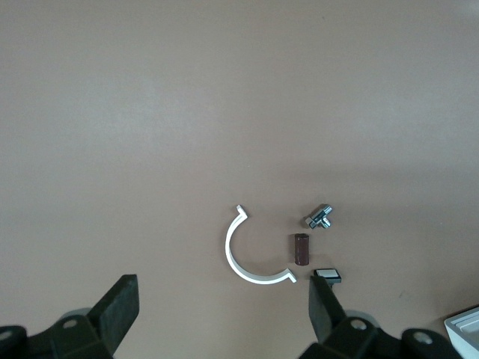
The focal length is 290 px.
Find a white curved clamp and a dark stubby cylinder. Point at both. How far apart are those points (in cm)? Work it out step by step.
White curved clamp: at (260, 280), depth ≈ 61.0 cm
Dark stubby cylinder: at (301, 238), depth ≈ 59.5 cm
Offset across the image ≈ 12.4 cm
Depth offset = 61.0 − 59.5 = 1.5 cm
Straight-line distance = √(offset across the image² + depth offset²) = √(12.4² + 1.5²) = 12.5 cm
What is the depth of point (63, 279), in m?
0.623
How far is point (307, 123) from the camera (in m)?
0.581
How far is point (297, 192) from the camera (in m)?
0.601
